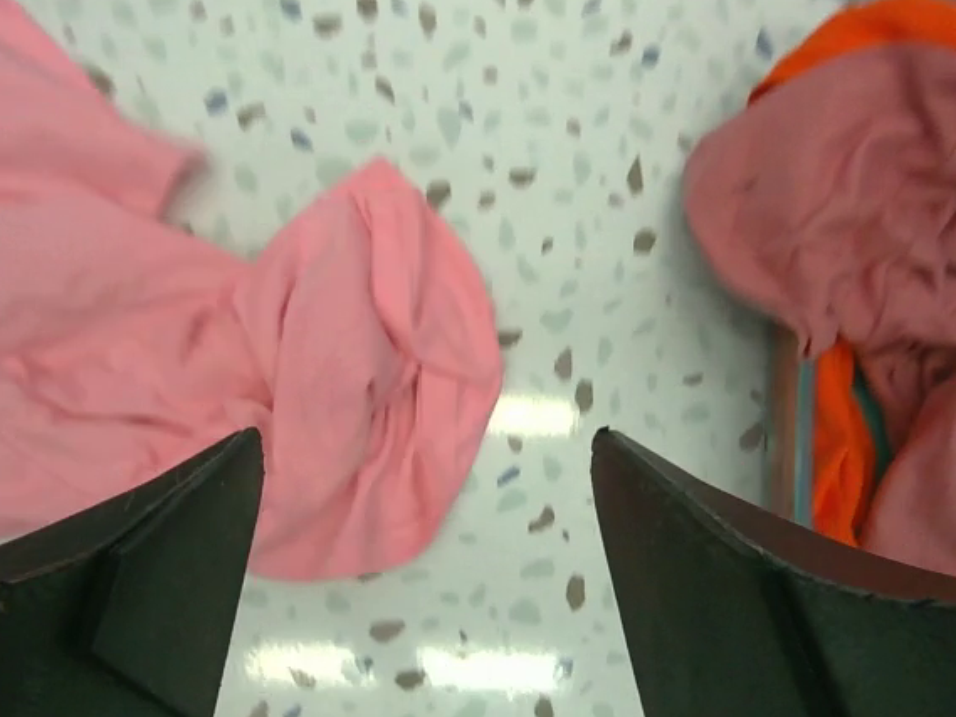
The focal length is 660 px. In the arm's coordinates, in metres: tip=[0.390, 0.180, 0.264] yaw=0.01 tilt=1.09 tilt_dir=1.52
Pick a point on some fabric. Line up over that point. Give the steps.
Fabric: pixel (73, 345)
Where the gripper would land: (379, 484)
Offset right in the image ≈ -0.174 m
Offset up in the image ≈ 0.076 m
Image right, in the arm's axes = (cos(yaw), sin(yaw)) = (cos(0.01), sin(0.01)) = (1.000, 0.010)
Image up, in the arm's axes = (-sin(yaw), cos(yaw)) = (-0.010, 1.000)
Move = offset right × image right + offset up × image up = -0.174 × (1.000, 0.010) + 0.076 × (-0.010, 1.000) = (-0.175, 0.074) m
New position = tip + move = (0.390, 0.180) + (-0.175, 0.074) = (0.215, 0.254) m
Length of the move = √((-0.175)² + 0.074²) = 0.190 m
Already lined up (within 0.02 m)? 0.190 ≥ 0.02, so no
